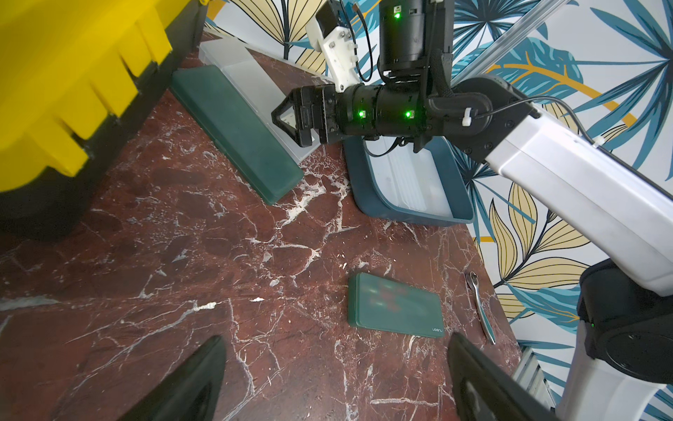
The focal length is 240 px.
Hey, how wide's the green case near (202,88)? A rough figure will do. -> 7 cm
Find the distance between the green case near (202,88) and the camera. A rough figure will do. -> 31 cm
